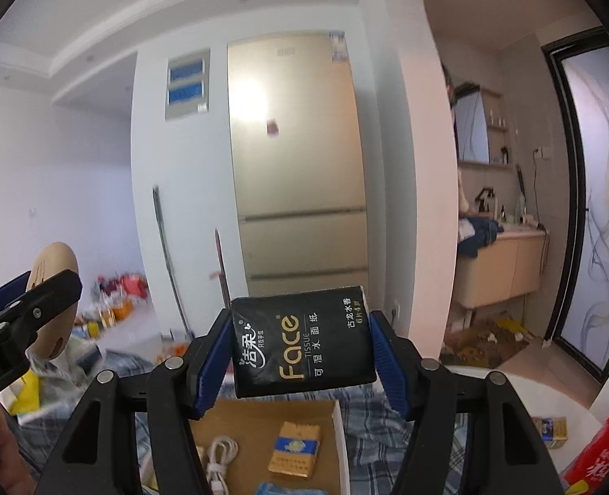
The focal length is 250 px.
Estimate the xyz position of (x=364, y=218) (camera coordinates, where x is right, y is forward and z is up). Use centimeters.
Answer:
(23.8, 97.8, 11.7)

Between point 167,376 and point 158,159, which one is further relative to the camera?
point 158,159

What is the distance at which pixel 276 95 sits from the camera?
86.8cm

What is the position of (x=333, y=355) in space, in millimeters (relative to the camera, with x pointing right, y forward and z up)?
(12, 98, -45)

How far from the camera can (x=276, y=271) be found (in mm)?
1029

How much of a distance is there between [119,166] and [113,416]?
357.6 cm

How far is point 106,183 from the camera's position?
231.2cm

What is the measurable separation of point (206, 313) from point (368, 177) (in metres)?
1.414

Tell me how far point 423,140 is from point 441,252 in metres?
0.531

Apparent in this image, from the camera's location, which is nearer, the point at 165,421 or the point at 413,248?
the point at 165,421

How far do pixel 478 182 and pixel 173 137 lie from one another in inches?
81.07

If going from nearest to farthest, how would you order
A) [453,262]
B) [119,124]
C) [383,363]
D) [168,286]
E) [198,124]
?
[383,363] < [453,262] < [198,124] < [168,286] < [119,124]

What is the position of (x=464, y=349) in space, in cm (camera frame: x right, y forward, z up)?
(108.9, 135.5, -68.7)

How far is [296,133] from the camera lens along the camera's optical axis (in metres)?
0.906

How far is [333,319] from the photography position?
0.105m

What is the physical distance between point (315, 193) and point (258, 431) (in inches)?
32.60

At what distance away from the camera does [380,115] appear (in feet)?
4.335

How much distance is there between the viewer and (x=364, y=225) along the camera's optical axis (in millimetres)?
984

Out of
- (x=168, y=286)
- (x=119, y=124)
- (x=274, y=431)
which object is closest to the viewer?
(x=274, y=431)

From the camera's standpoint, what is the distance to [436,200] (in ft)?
3.372

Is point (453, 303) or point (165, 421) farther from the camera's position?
point (453, 303)

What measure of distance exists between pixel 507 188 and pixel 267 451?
2.063 m

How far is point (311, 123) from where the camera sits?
0.897 meters
